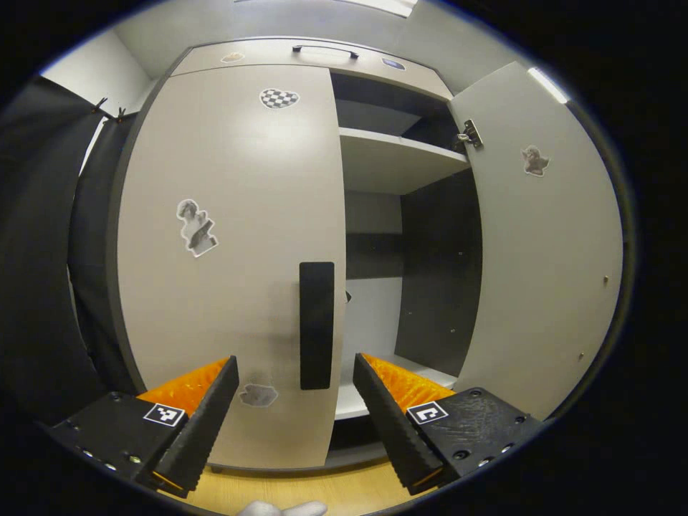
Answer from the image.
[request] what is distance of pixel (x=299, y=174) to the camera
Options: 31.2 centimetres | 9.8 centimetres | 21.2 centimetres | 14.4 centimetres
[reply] 21.2 centimetres
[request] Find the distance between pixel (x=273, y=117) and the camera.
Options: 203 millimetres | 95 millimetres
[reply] 203 millimetres
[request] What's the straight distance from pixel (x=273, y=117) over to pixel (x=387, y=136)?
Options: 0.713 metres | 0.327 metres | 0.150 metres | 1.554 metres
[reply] 0.150 metres
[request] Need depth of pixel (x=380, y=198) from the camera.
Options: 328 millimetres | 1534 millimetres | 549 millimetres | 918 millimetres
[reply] 549 millimetres
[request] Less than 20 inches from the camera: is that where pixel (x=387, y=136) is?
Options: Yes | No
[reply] Yes
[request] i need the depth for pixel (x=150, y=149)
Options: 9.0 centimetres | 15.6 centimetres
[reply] 15.6 centimetres
